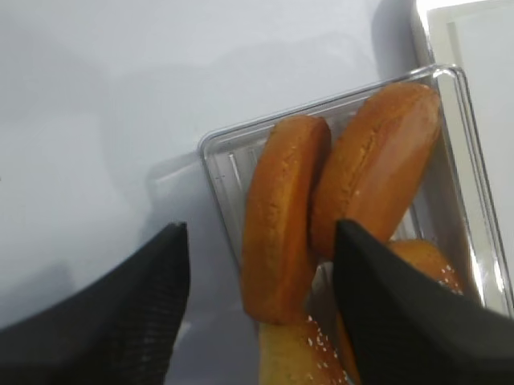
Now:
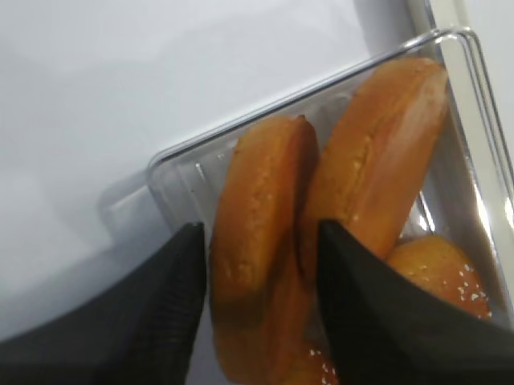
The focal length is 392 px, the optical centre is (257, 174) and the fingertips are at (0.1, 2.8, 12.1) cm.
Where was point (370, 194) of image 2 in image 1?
[371, 178]
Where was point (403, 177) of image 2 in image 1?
[398, 176]
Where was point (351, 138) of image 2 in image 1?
[359, 130]
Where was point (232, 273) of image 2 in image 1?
[263, 212]
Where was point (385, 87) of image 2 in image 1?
[389, 98]
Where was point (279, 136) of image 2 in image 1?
[305, 125]
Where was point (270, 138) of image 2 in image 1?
[298, 125]
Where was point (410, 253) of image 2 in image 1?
[401, 249]
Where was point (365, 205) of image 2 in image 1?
[366, 185]
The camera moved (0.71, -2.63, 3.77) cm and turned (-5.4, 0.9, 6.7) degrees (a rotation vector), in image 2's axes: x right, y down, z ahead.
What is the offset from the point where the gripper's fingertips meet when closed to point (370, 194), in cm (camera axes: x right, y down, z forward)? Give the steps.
In image 1: (371, 178)
Lens distortion: small
With the camera's turn undone = (371, 178) rotated by (5.4, -0.9, -6.7) degrees = (362, 128)
Disparity in y = 128 − 194 = -66 px
Pixels from centre = 128 − 174 = -46 px
Depth = (focal length × move down − pixels from centre × move ahead) ÷ disparity = (392 × (-2.63) − (-46) × 3.77) ÷ (-66) = (-1030.96 − (-173.42)) ÷ (-66) = -857.54 ÷ (-66) = 13.0 cm
Right of the camera = (x − centre x) × depth ÷ focal length = (370 − 257) × 13.0 ÷ 392 = 3.7 cm
Down from the camera = (y − centre y) × depth ÷ focal length = (194 − 174) × 13.0 ÷ 392 = 0.7 cm
Offset = (right, down, depth) − fingertips = (3.7, 0.7, 13.0) − (0.1, 2.8, 12.1) = (3.6, -2.1, 0.9) cm
Would closing now pinch that exact spot? no
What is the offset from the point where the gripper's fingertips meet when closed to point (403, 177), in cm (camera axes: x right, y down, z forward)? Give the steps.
In image 1: (398, 176)
Lens distortion: small
With the camera's turn undone = (398, 176) rotated by (5.4, -0.9, -6.7) degrees = (389, 123)
Disparity in y = 123 − 177 = -54 px
Pixels from centre = 123 − 174 = -51 px
Depth = (focal length × move down − pixels from centre × move ahead) ÷ disparity = (392 × (-2.63) − (-51) × 3.77) ÷ (-54) = (-1030.96 − (-192.27)) ÷ (-54) = -838.69 ÷ (-54) = 15.5 cm
Right of the camera = (x − centre x) × depth ÷ focal length = (403 − 257) × 15.5 ÷ 392 = 5.8 cm
Down from the camera = (y − centre y) × depth ÷ focal length = (177 − 174) × 15.5 ÷ 392 = 0.1 cm
Offset = (right, down, depth) − fingertips = (5.8, 0.1, 15.5) − (0.1, 2.8, 12.1) = (5.7, -2.7, 3.4) cm
Would closing now pinch that exact spot? no
